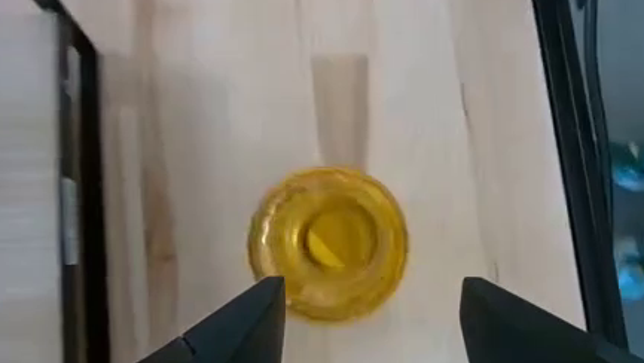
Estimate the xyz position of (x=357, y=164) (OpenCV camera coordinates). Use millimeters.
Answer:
(19, -9, 261)

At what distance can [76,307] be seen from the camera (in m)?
0.20

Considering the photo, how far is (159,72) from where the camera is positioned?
0.27m

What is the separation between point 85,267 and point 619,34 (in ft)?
4.68

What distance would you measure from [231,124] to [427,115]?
0.11 m

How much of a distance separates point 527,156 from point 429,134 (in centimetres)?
5.7

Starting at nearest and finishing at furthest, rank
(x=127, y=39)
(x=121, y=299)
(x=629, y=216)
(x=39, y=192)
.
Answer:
(x=39, y=192) < (x=121, y=299) < (x=127, y=39) < (x=629, y=216)

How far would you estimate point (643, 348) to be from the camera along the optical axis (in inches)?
43.24

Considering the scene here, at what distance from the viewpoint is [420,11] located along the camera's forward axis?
11.06 inches

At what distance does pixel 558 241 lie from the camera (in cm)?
26.0

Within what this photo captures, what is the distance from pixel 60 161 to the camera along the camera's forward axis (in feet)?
0.69

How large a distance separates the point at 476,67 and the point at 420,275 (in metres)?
0.12

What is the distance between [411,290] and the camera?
0.25m

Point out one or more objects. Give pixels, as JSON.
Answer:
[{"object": "amber vase", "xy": [330, 246]}]

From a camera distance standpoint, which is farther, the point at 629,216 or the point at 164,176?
the point at 629,216

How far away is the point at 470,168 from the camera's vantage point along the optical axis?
0.27 meters

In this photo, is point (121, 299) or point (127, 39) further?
point (127, 39)

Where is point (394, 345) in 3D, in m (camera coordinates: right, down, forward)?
(0.038, 0.085, 0.243)
